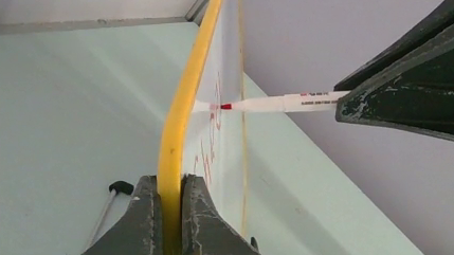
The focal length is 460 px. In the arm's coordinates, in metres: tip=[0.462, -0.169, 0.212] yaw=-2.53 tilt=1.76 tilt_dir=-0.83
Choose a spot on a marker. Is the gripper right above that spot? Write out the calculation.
Marker: at (314, 102)
Where the gripper would land: (177, 187)
Offset right in the picture ~ 0.080 m
Offset up in the picture ~ 0.100 m
Picture right, in the arm's axes = (cos(yaw), sin(yaw)) = (cos(-2.53), sin(-2.53)) = (-0.819, -0.574)
Picture up, in the arm's axes = (-sin(yaw), cos(yaw)) = (0.574, -0.819)
Move = offset right * picture right + offset up * picture up = 0.080 * (-0.819, -0.574) + 0.100 * (0.574, -0.819) = (-0.008, -0.128) m
Target = tip + move = (0.462, -0.169) + (-0.008, -0.128) = (0.454, -0.297) m
Length of the move = sqrt((-0.008)**2 + (-0.128)**2) = 0.128 m
Lined up (within 0.02 m)? 0.128 >= 0.02, so no
